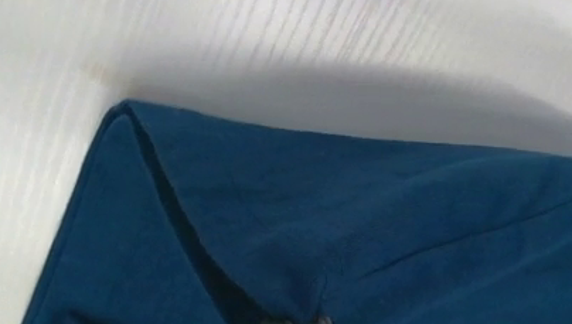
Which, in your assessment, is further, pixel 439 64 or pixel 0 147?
pixel 439 64

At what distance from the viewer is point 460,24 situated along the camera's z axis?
0.25m

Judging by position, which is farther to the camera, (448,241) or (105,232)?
(105,232)

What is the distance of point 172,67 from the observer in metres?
0.23

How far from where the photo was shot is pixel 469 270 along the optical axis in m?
0.22

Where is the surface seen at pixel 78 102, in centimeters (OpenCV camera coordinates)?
(-7.4, -2.1, 22.8)

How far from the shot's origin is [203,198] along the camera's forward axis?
8.36 inches

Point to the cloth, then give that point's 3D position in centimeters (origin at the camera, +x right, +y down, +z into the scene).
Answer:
(404, 248), at (4.2, 3.1, 21.1)

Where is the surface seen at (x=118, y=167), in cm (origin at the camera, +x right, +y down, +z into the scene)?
(-6.2, 0.3, 23.3)

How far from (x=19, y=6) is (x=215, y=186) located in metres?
0.09

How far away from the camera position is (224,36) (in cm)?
23.0

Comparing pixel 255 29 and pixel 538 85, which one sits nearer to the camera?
pixel 255 29

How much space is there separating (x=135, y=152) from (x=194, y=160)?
0.03m

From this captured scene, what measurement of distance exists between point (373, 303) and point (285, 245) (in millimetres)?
44

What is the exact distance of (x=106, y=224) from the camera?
240 millimetres

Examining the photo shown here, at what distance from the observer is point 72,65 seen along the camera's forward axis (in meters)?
0.22

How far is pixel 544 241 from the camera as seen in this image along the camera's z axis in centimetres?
22.6

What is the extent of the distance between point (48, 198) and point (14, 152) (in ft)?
0.07
